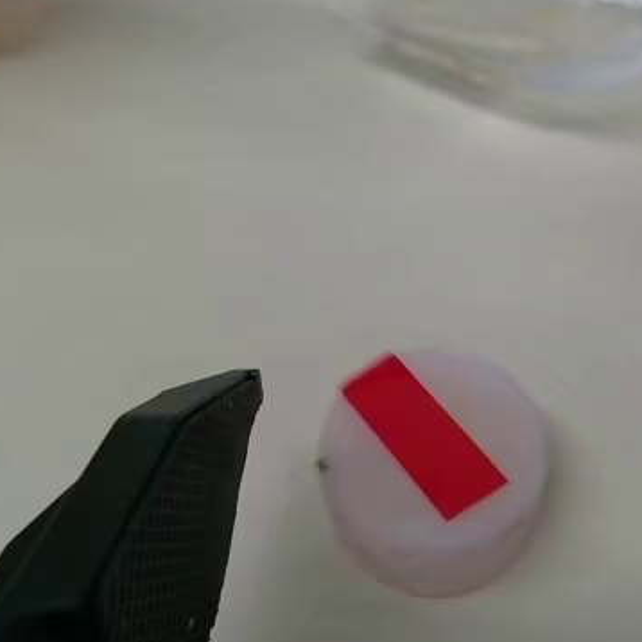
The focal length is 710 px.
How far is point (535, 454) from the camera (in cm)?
10.8
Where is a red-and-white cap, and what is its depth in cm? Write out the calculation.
Position in the image: (436, 451)
Endpoints: (414, 594), (448, 352)
Size in pixels = √((448 - 414)² + (594 - 352)²) = 244 px
True size ≈ 3.8 cm
Depth = focal length × true size / size in pixels = 710 × 3.8 / 244 = 11.1 cm
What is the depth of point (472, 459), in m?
0.107
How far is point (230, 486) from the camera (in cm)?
8.8
